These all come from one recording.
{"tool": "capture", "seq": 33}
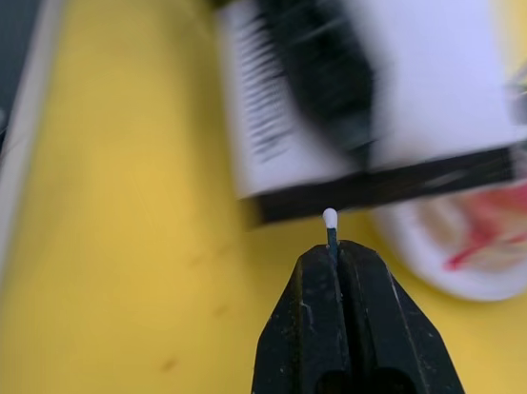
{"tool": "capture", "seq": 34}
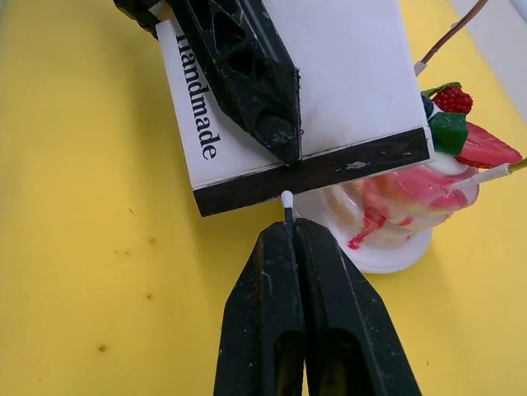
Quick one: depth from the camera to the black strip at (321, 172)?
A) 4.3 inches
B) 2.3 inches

A) 4.3 inches

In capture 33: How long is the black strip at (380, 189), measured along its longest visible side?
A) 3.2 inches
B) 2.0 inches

A) 3.2 inches

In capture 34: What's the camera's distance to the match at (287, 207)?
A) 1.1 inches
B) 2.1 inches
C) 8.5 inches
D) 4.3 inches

D) 4.3 inches

